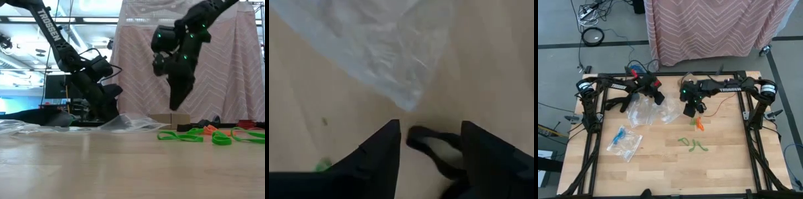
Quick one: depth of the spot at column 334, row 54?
about 6.7 inches
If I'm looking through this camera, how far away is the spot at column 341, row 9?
about 6.5 inches
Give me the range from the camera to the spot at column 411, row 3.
about 6.3 inches
